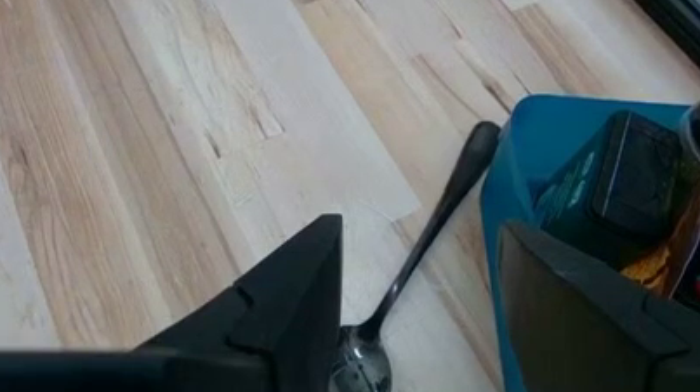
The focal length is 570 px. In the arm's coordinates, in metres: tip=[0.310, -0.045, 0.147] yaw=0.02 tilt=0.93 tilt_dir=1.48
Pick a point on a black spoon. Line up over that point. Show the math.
Black spoon: at (360, 385)
Going straight down, the gripper lands at: (344, 374)
Offset right in the picture ≈ 0.007 m
Offset up in the picture ≈ -0.004 m
Picture right, in the arm's axes = (cos(yaw), sin(yaw)) = (cos(0.02), sin(0.02)) = (1.000, 0.020)
Picture up, in the arm's axes = (-sin(yaw), cos(yaw)) = (-0.020, 1.000)
Move = offset right × picture right + offset up × picture up = 0.007 × (1.000, 0.020) + (-0.004) × (-0.020, 1.000) = (0.007, -0.004) m
New position = tip + move = (0.310, -0.045) + (0.007, -0.004) = (0.317, -0.049) m
Length of the move = √(0.007² + (-0.004)²) = 0.008 m
Lined up to begin with (within 0.02 m)? 0.008 < 0.02, so yes
